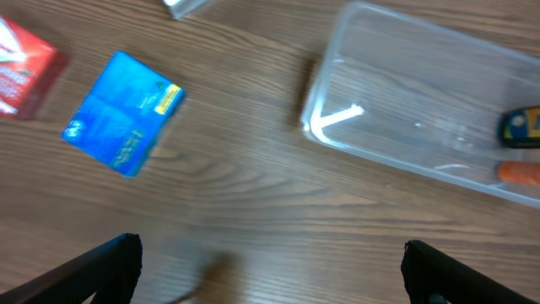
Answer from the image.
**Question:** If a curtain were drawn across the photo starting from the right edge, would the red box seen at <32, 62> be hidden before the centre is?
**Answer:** No

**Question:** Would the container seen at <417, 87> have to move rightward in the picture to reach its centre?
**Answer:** No

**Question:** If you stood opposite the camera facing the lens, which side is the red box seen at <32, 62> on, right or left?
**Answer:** Right

